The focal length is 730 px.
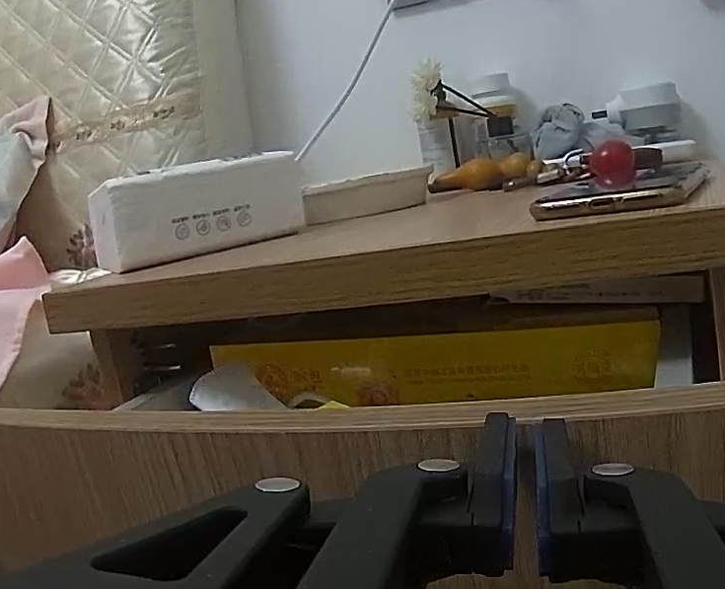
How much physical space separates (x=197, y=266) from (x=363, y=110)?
45.0 centimetres

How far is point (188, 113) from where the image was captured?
0.76 m

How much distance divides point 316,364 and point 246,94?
52.9 cm

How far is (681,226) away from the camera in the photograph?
0.909ft

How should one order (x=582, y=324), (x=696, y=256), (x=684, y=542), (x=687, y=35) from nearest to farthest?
(x=684, y=542) < (x=696, y=256) < (x=582, y=324) < (x=687, y=35)

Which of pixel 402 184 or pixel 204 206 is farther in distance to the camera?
pixel 402 184

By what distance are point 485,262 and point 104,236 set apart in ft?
0.93

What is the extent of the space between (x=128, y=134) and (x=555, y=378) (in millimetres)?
584

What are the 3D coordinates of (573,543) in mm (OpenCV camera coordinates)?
(26, 32, 88)

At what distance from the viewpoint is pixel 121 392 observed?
461 millimetres

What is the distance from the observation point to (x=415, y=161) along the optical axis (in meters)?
0.80

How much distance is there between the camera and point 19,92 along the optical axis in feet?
2.74

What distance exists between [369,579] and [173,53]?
775 millimetres

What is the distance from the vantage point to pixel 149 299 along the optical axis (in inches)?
15.54

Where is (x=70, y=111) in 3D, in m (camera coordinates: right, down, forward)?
(-0.349, -0.203, 0.803)

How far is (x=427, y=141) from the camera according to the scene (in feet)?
2.42

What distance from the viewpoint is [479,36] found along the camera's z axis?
736 millimetres

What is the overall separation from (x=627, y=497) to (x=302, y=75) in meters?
0.80

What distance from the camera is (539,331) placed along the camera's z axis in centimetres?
37.2

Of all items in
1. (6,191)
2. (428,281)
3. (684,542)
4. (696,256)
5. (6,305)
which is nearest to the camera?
(684,542)

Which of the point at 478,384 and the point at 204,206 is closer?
the point at 478,384

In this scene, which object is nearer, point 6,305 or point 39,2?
point 6,305

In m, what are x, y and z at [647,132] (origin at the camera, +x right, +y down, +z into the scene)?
(0.266, -0.153, 0.650)
